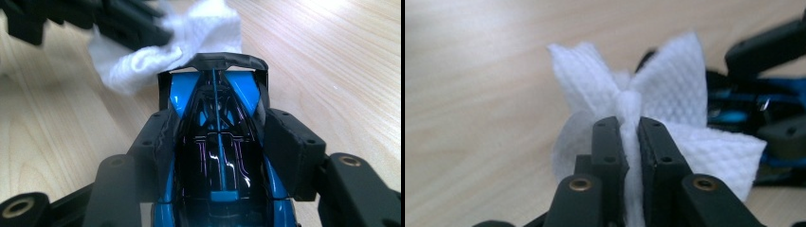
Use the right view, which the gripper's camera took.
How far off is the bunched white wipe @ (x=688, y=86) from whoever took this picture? around 0.115 meters
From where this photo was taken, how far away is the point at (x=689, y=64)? around 0.112 meters
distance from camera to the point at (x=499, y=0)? around 0.219 meters
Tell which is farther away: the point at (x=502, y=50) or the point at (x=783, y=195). the point at (x=502, y=50)
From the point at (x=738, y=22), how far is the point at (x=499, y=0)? around 0.212 meters
